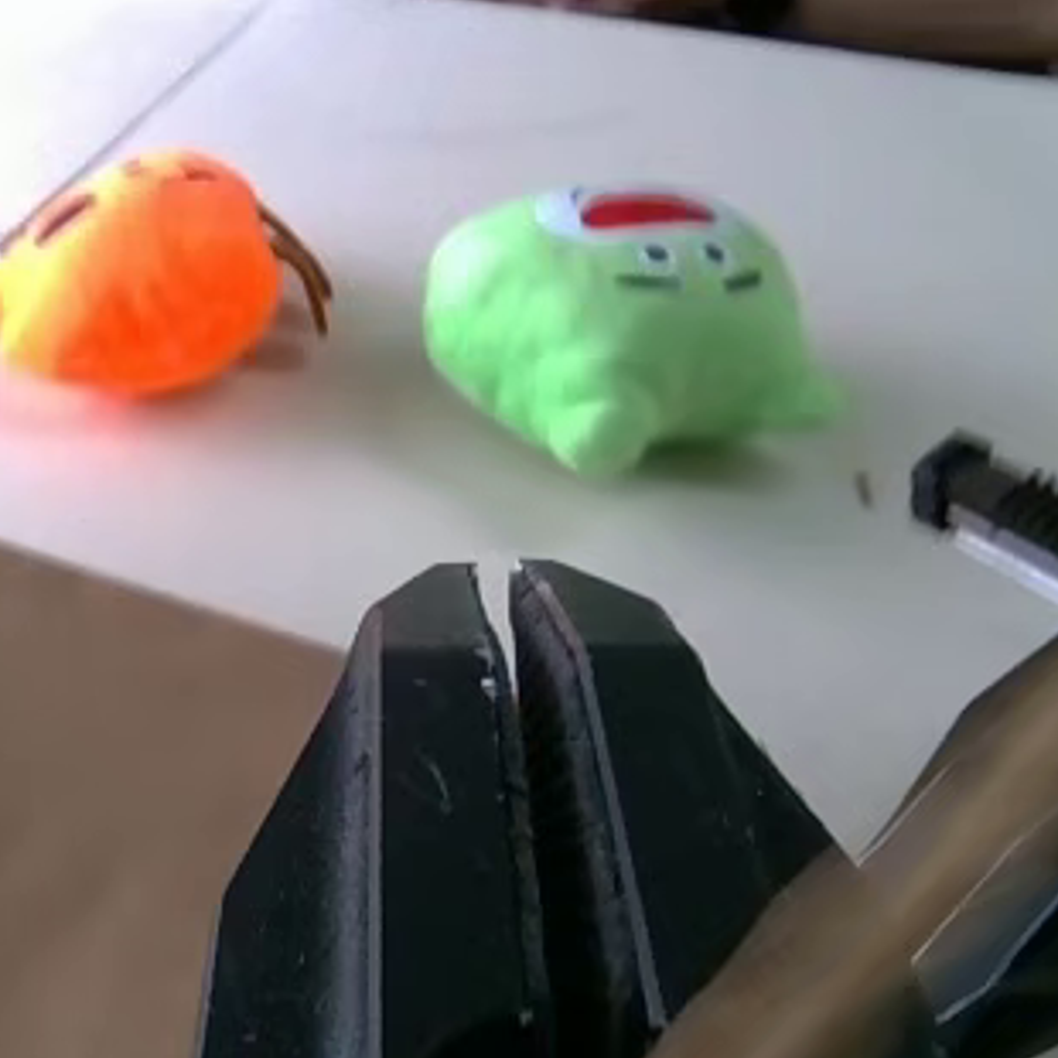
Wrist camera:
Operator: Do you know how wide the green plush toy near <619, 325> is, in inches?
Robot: 3.5 in
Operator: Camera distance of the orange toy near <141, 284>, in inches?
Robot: 12.5 in
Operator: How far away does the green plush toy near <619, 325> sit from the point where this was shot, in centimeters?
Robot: 30.3 cm
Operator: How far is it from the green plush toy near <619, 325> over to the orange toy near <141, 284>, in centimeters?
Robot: 11.2 cm
